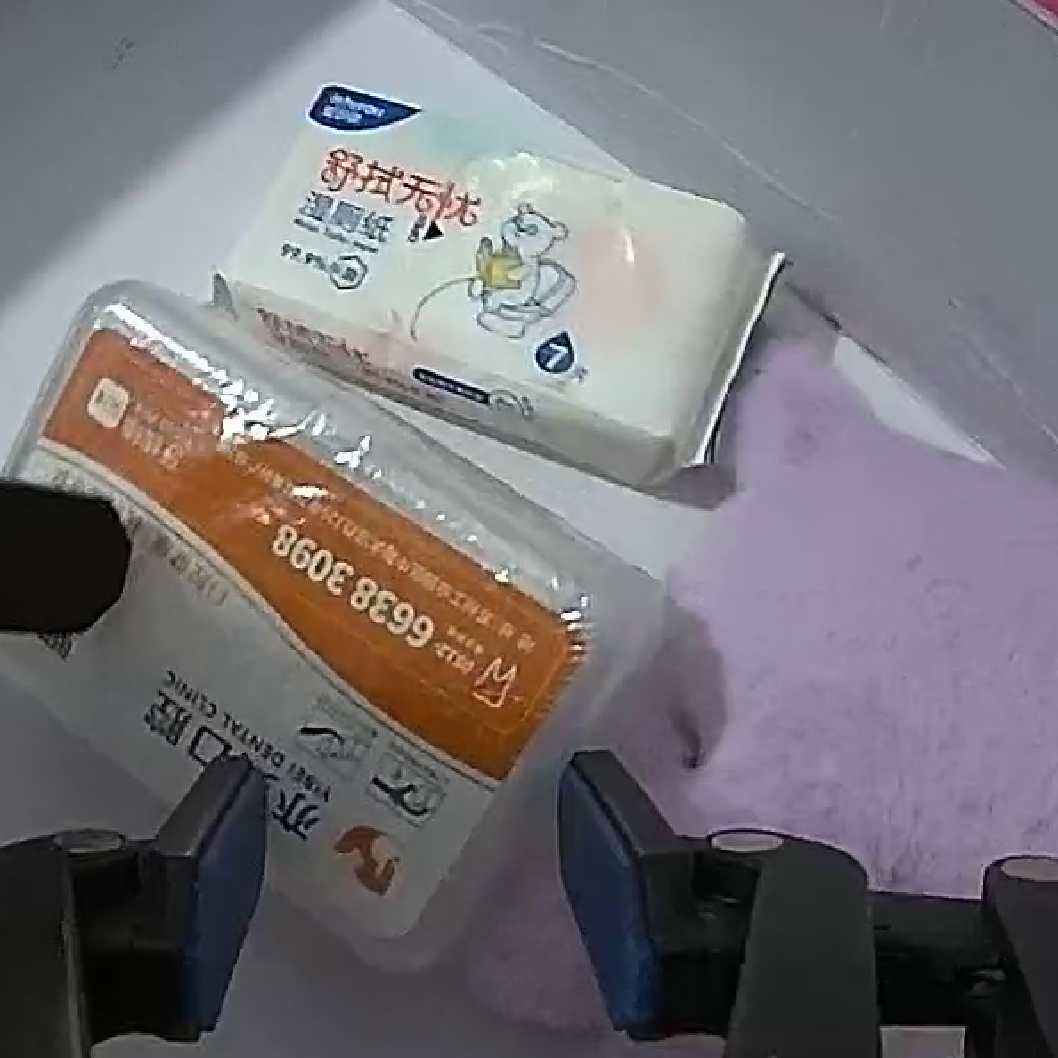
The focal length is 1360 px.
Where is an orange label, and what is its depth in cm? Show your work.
Location: (412, 624)
Edges: (268, 602), (348, 480)
Span in the image = sqrt((348 - 268)**2 + (602 - 480)**2) = 146 px
True span ~ 1.8 cm
Distance = focal length * true span / span in the image = 1360 * 1.8 / 146 = 16.8 cm
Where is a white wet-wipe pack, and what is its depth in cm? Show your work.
Location: (570, 310)
Edges: (267, 193), (737, 367)
Span in the image = sqrt((737 - 267)**2 + (367 - 193)**2) = 501 px
True span ~ 7.6 cm
Distance = focal length * true span / span in the image = 1360 * 7.6 / 501 = 20.6 cm
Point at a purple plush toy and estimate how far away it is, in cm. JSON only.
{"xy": [918, 665], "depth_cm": 17.3}
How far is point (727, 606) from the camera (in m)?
0.182
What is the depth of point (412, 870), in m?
0.158
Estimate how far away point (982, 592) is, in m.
0.176
